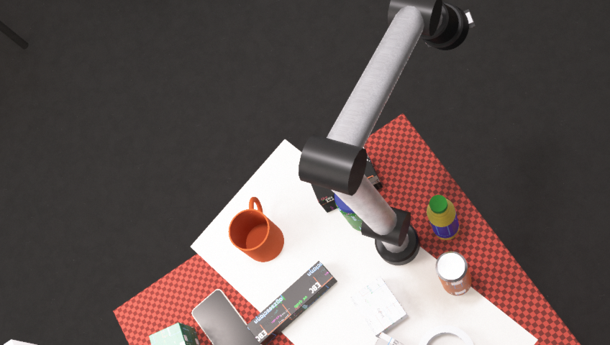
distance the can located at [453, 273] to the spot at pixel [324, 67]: 1.34 m.
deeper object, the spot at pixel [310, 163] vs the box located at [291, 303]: The box located at [291, 303].
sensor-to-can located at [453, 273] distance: 1.26 m.
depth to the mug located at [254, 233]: 1.52 m.
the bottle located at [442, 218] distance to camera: 1.31 m.
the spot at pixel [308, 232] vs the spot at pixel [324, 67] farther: The spot at pixel [324, 67].
